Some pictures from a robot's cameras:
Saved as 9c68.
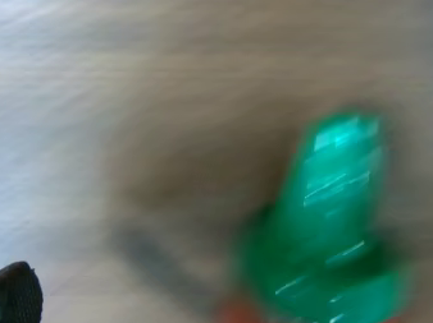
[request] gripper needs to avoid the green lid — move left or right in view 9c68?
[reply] left
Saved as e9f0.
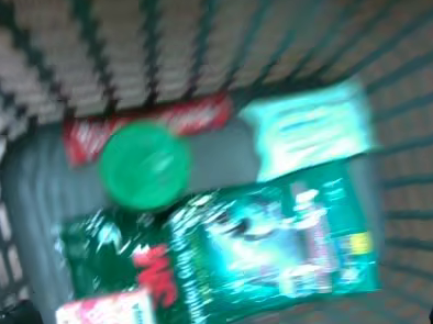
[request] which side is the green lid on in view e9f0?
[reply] left
